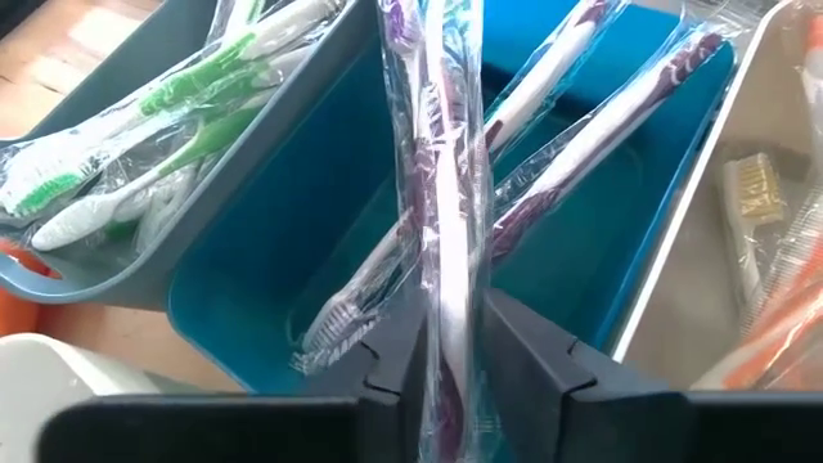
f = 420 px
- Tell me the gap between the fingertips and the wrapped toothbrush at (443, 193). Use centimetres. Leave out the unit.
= 3.0
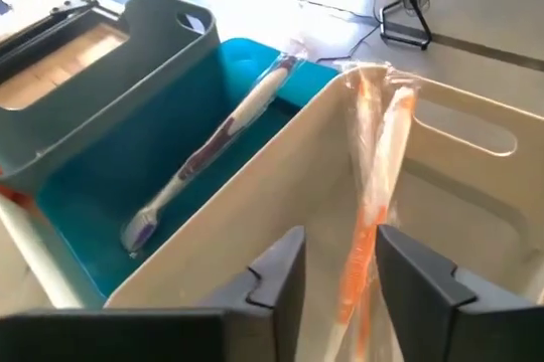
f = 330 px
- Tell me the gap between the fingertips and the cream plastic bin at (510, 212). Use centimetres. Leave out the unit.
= 13.1
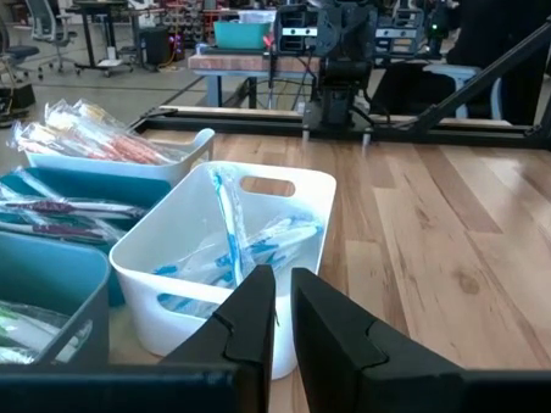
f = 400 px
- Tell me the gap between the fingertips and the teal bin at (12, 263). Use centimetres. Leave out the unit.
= 26.6
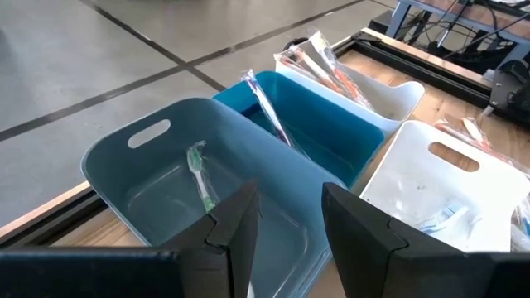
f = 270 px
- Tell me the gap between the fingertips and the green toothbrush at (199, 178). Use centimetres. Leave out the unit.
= 20.4
